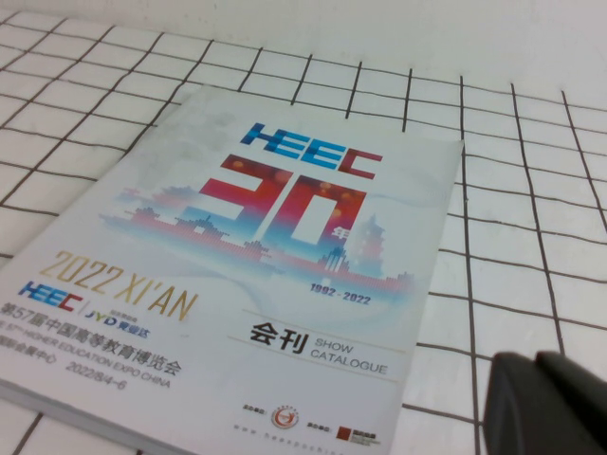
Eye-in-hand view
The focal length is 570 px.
The estimated depth of the book at (247, 256) from the camera is 33.0 centimeters.
The estimated depth of the point at (562, 33) from the camera is 53.1 centimeters.
The estimated depth of the point at (214, 328) from the camera is 28.9 centimeters.
The estimated depth of the point at (190, 219) from the camera is 34.9 centimeters.
The estimated depth of the point at (384, 61) from the camera is 57.2 centimeters.
The estimated depth of the point at (160, 80) from the camera is 50.8 centimeters.
